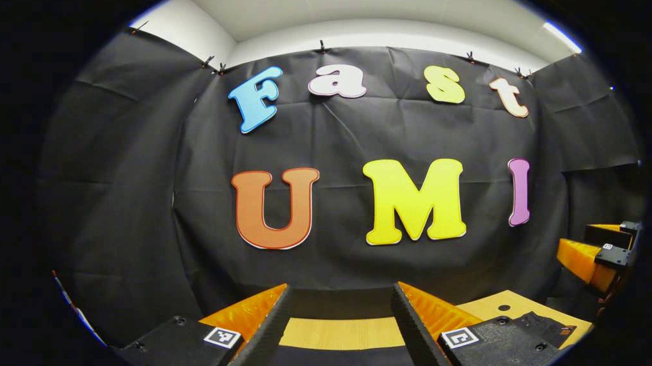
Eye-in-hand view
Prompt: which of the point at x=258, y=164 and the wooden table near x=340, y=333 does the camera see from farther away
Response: The point at x=258, y=164.

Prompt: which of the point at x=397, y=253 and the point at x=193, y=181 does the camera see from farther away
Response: The point at x=193, y=181.

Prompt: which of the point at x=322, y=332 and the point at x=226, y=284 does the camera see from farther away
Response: The point at x=226, y=284.

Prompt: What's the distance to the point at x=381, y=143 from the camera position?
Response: Approx. 0.644 meters.

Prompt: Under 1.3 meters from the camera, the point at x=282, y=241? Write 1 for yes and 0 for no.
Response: 1

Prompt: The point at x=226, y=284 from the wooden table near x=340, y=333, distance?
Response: Approx. 0.460 meters.

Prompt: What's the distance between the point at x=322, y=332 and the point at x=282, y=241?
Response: Approx. 0.360 meters.

